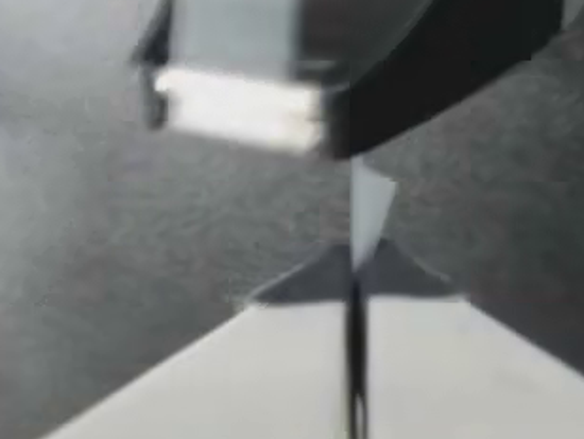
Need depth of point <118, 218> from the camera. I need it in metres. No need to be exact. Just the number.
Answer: 0.27
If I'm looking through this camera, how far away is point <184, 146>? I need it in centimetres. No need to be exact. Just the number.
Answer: 25
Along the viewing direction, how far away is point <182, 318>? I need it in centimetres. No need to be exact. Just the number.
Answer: 27
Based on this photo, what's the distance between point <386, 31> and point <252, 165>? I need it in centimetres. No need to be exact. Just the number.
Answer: 10
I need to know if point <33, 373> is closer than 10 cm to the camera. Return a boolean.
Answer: false
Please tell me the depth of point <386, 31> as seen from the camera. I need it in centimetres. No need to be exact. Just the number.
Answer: 14
